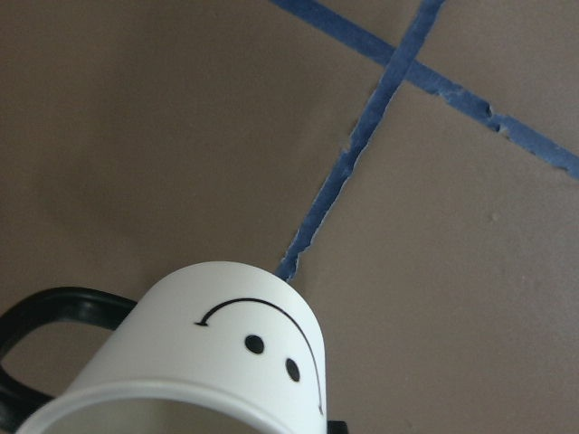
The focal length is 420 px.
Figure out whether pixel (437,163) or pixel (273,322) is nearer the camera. pixel (273,322)
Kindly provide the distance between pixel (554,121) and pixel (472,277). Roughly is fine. around 8 centimetres
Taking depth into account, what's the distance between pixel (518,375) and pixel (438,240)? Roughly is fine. around 9 centimetres
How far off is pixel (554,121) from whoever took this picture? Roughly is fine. around 20 centimetres
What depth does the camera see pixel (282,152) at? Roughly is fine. around 20 centimetres
